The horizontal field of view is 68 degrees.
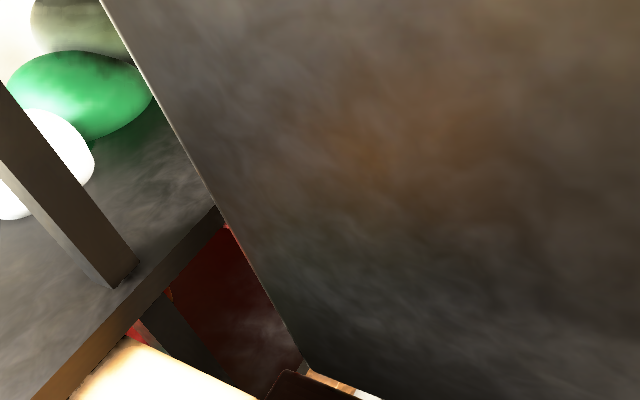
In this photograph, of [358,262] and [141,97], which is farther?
[141,97]

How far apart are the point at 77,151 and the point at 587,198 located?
99.7cm

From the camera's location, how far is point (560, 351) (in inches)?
22.53

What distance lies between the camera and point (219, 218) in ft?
2.787

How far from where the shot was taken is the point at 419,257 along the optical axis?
1.933ft

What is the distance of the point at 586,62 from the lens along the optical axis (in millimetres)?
340

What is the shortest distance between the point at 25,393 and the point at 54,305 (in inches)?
6.25

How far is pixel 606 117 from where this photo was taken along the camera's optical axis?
14.11 inches

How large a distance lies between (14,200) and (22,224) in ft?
0.174

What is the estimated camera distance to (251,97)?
1.800ft

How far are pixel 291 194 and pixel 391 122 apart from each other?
215 millimetres

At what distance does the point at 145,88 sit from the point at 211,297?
0.635 meters

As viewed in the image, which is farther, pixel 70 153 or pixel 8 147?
pixel 70 153

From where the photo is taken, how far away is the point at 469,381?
2.406 ft

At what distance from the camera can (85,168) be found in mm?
1060

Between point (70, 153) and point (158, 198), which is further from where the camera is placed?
point (70, 153)

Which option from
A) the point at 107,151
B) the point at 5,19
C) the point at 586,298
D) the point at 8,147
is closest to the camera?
the point at 586,298

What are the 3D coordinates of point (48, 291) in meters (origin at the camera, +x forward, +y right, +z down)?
(0.785, -0.453, 0.153)

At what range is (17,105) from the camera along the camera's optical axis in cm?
59.5

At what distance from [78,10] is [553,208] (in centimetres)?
138.0

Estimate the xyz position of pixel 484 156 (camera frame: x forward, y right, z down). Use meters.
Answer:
(0.439, 0.153, -0.040)

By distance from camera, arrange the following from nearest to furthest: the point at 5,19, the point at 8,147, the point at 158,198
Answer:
the point at 8,147 → the point at 158,198 → the point at 5,19

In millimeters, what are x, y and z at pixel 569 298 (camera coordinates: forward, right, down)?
(505, 267, 106)
